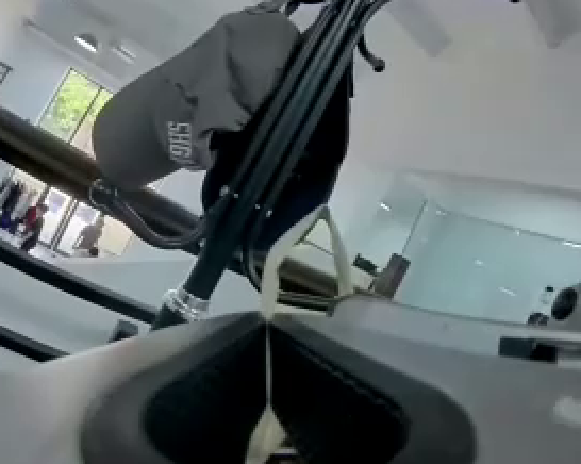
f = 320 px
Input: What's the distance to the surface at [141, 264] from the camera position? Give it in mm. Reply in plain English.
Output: The depth of the surface at [141, 264] is 2089 millimetres.
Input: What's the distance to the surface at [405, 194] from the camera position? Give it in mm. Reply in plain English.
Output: The depth of the surface at [405, 194] is 4571 millimetres.
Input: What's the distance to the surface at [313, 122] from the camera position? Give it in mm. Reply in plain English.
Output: The depth of the surface at [313, 122] is 323 millimetres.
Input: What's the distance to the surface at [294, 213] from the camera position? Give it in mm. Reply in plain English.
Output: The depth of the surface at [294, 213] is 360 millimetres.
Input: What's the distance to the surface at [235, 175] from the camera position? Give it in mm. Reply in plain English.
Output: The depth of the surface at [235, 175] is 309 millimetres.
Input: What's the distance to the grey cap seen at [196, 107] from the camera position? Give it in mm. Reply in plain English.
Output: The depth of the grey cap seen at [196, 107] is 264 millimetres.
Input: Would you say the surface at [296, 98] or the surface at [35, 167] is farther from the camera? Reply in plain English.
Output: Of the two, the surface at [296, 98] and the surface at [35, 167], the farther is the surface at [35, 167].
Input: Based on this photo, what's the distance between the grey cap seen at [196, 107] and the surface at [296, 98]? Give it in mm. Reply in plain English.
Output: The 3D distance between the grey cap seen at [196, 107] and the surface at [296, 98] comes to 107 millimetres.
